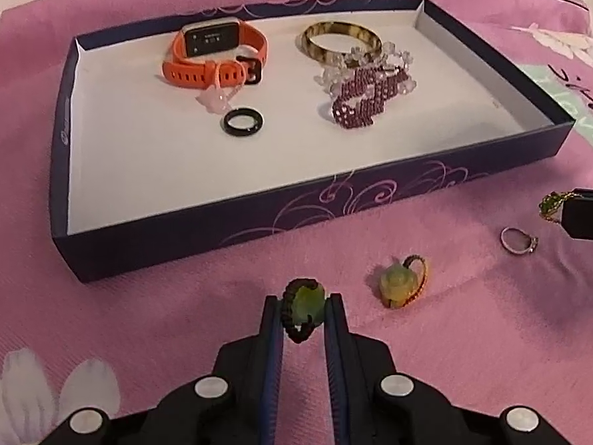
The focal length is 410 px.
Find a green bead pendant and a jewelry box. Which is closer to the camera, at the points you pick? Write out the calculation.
Green bead pendant: at (303, 300), depth ≈ 12.9 cm
Jewelry box: at (296, 211), depth ≈ 17.5 cm
Compare the depths: 12.9 < 17.5
Answer: green bead pendant
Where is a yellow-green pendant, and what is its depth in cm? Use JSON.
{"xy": [399, 284], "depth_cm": 16.0}
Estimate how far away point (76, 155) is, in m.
0.201
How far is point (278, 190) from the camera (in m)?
0.160
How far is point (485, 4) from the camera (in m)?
0.422
